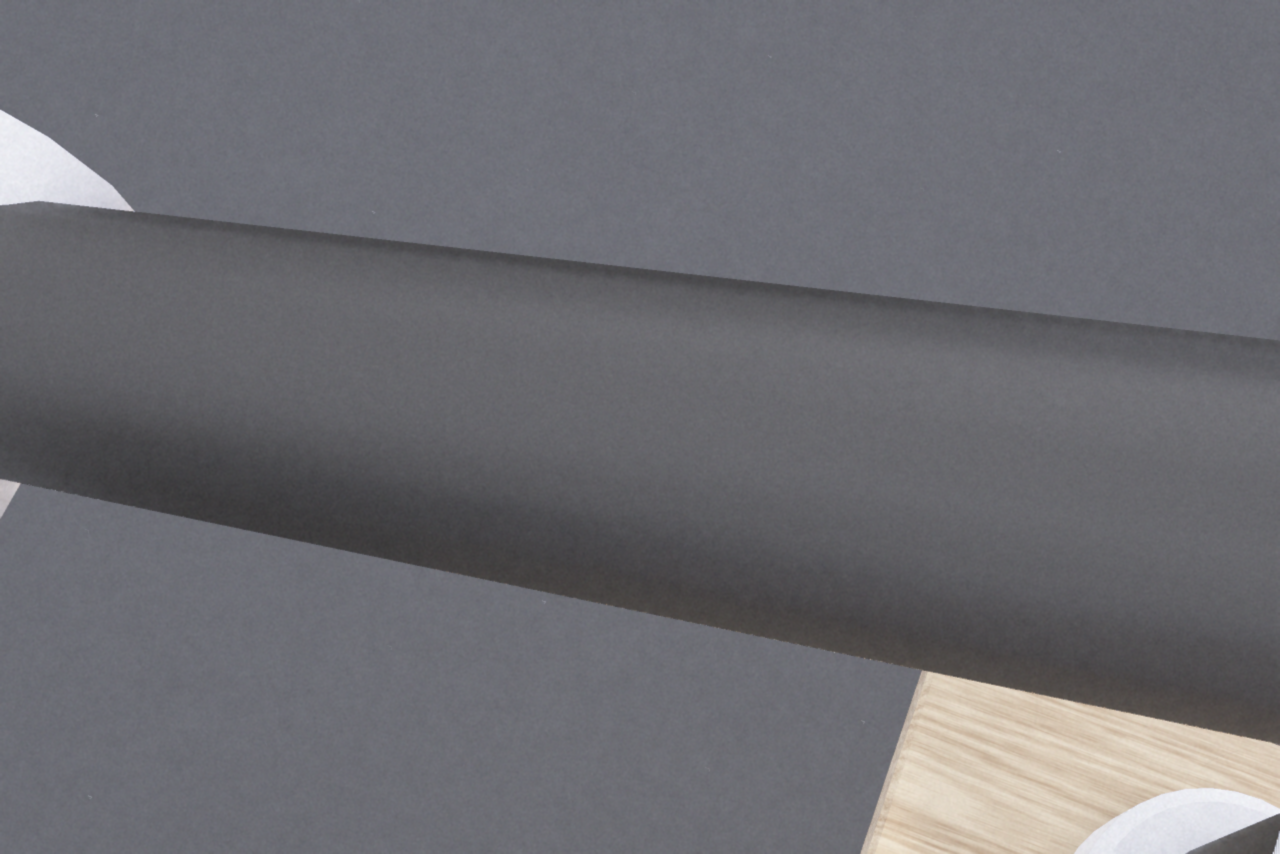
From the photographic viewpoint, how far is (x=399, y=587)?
1.158 m

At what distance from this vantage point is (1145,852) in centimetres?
46.0

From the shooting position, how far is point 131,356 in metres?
0.243

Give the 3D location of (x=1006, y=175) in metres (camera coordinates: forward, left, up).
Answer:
(1.258, -0.259, 0.178)

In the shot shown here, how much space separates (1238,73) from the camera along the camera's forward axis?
1.285 m

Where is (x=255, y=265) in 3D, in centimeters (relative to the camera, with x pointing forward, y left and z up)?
(24.3, 5.3, 2.2)

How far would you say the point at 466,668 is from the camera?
113.9 cm

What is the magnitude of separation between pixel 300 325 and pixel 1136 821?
0.311 meters

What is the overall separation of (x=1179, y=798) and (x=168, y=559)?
831 millimetres

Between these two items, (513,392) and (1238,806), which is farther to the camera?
(1238,806)

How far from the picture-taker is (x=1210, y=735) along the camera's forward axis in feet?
1.658

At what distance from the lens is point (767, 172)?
126.0 cm

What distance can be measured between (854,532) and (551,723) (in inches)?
37.35

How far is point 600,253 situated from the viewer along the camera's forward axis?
4.065ft

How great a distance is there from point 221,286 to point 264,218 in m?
1.037

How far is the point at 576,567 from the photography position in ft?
0.721

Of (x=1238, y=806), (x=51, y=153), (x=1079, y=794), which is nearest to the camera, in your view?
(x=51, y=153)

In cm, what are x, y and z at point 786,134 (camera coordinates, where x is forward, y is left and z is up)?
(127.0, -10.4, 20.9)

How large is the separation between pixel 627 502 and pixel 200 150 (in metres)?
1.122

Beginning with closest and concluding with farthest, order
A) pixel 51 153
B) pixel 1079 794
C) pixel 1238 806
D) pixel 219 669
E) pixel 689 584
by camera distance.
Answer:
pixel 689 584
pixel 51 153
pixel 1238 806
pixel 1079 794
pixel 219 669

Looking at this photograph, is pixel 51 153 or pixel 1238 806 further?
pixel 1238 806
